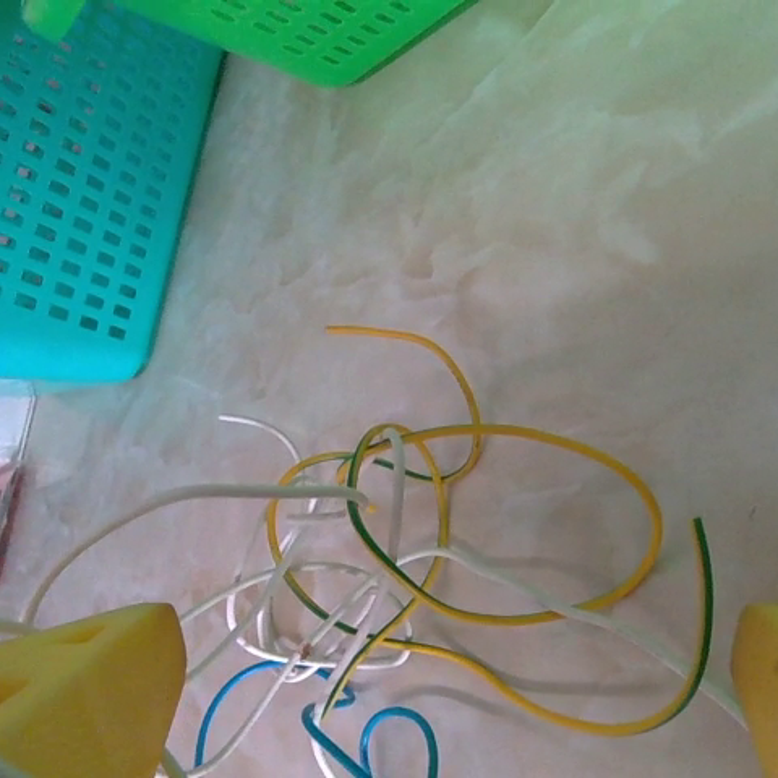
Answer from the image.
For alignment with the teal basket near (73, 136), how should the TCP move sideways and vertically in the tool frame? No need to be exact.
Left: 0.17 m, up: 0.05 m.
Does the robot need to move its hand up or down, as its camera sees things, to point at the green basket near (328, 41)?
Up.
Where does the green basket near (328, 41) sit laterally compared with the fingertips? No need to be exact.
Left: 0.04 m.
Still short of the teal basket near (73, 136) after the jaws advance 0.1 m straight ahead?
Yes.
